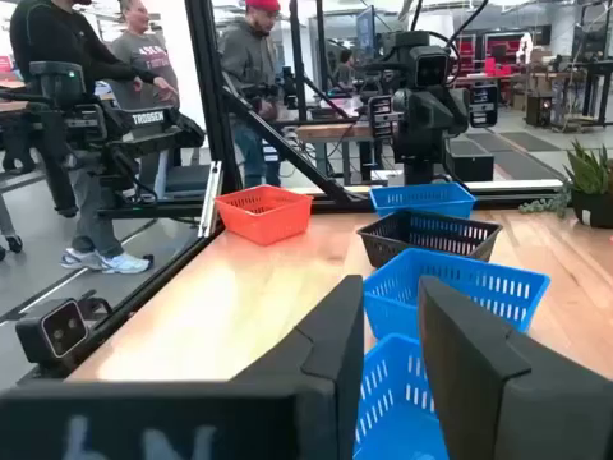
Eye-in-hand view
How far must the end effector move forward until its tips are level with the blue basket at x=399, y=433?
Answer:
129 millimetres
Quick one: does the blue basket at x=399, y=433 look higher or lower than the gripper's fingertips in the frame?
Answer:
lower
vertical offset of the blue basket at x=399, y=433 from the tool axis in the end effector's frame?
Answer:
down by 187 millimetres
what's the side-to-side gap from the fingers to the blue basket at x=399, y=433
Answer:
right by 20 millimetres
